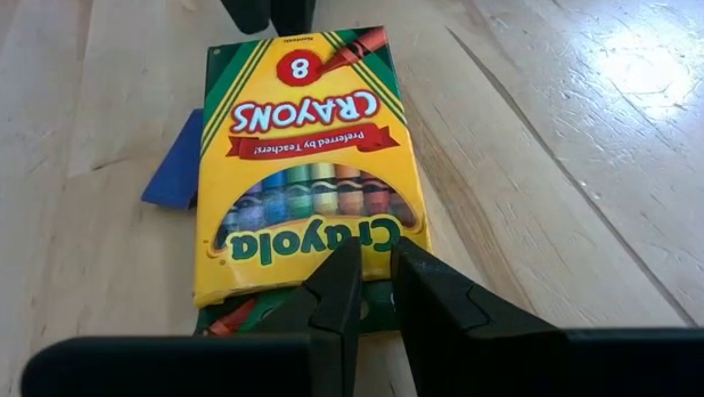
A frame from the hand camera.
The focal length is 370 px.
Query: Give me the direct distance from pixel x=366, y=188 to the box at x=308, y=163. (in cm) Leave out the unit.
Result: 1.9
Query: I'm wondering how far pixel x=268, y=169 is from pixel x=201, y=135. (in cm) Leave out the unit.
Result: 3.6
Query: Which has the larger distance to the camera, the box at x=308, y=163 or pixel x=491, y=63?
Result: pixel x=491, y=63
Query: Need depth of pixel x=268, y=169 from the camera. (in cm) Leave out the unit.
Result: 10.7
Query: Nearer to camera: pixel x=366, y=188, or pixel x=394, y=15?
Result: pixel x=366, y=188
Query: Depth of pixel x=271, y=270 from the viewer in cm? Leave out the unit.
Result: 9.4
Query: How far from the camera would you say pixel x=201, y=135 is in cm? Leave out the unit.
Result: 12.7
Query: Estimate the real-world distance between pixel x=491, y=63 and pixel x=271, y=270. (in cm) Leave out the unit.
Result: 10.7
